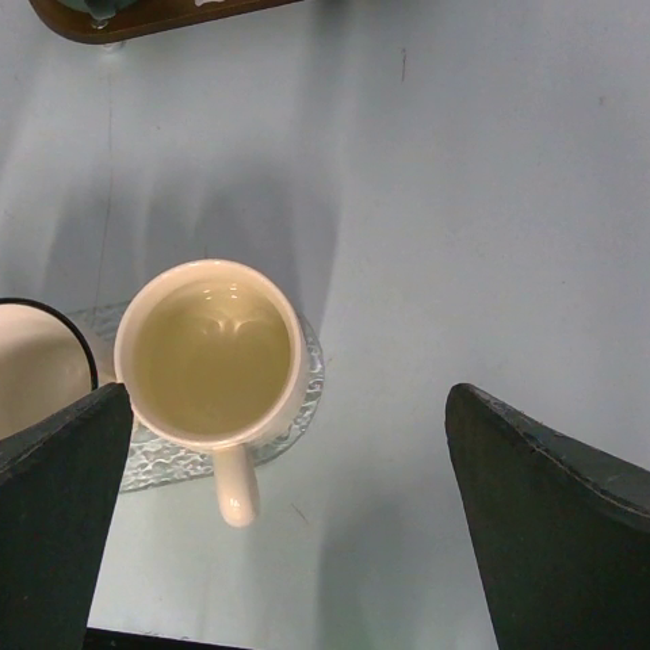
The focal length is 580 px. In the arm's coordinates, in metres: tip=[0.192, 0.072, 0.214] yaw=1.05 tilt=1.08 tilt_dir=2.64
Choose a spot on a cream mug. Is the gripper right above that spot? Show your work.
Cream mug: pixel (209, 337)
Going straight down, the gripper lands at: (299, 421)
Offset right in the picture ≈ -0.054 m
Offset up in the picture ≈ 0.050 m
Picture right, in the arm's axes = (cos(yaw), sin(yaw)) = (cos(1.05), sin(1.05)) = (0.498, 0.867)
Picture up, in the arm's axes = (-sin(yaw), cos(yaw)) = (-0.867, 0.498)
Move = offset right * picture right + offset up * picture up = -0.054 * (0.498, 0.867) + 0.050 * (-0.867, 0.498) = (-0.070, -0.022) m
New position = tip + move = (0.192, 0.072) + (-0.070, -0.022) = (0.122, 0.050) m
Length of the move = sqrt((-0.070)^2 + (-0.022)^2) = 0.073 m
Lined up (within 0.02 m)? 0.073 >= 0.02, so no
